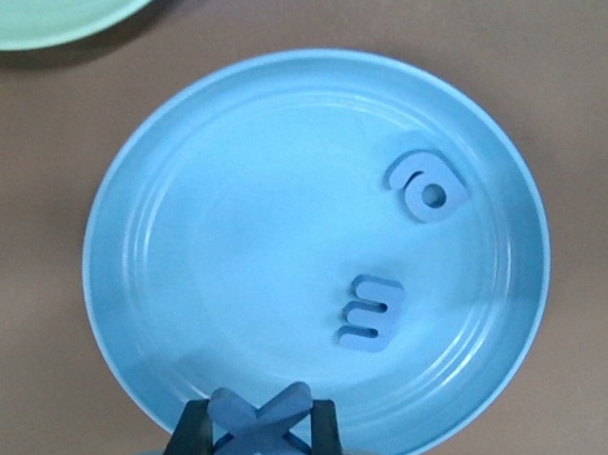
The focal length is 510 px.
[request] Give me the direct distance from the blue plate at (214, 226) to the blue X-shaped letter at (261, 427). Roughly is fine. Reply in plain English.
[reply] The distance is about 105 mm.
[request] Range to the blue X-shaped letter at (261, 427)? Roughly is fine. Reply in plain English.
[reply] Roughly 141 mm.
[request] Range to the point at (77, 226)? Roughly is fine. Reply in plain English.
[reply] Somewhere near 228 mm.
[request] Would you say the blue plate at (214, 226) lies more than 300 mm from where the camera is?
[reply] No.
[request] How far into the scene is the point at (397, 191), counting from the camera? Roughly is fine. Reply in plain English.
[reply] Depth: 221 mm.
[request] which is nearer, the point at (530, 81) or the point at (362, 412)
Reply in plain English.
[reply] Should be the point at (530, 81).
